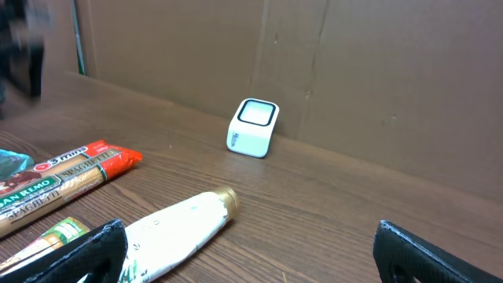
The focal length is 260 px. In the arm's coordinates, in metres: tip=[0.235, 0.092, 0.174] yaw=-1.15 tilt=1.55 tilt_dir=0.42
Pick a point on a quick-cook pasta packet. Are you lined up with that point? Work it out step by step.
Quick-cook pasta packet: pixel (37, 189)
Where the gripper would land if lowered straight down: below the image
Gap right in the image ≈ -0.248 m
Gap up in the image ≈ 0.185 m
Image right, in the arm's axes = (cos(yaw), sin(yaw)) = (cos(-1.15), sin(-1.15)) = (0.408, -0.913)
Image up, in the arm's axes = (-sin(yaw), cos(yaw)) = (0.913, 0.408)
Move = gap right × image right + gap up × image up = -0.248 × (0.408, -0.913) + 0.185 × (0.913, 0.408) = (0.068, 0.302) m
New position = tip + move = (0.235, 0.092) + (0.068, 0.302) = (0.303, 0.394) m
Length of the move = √(0.068² + 0.302²) = 0.310 m
Lined up (within 0.02 m)? 0.310 ≥ 0.02, so no
